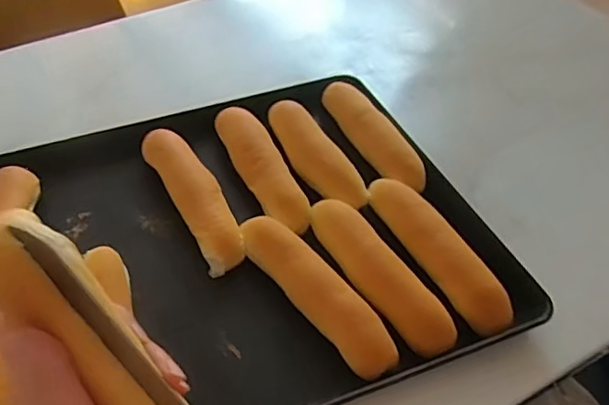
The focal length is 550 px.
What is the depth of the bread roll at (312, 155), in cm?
60.2
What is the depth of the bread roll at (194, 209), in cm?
56.6
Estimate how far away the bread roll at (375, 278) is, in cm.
51.1
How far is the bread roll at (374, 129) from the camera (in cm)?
62.1
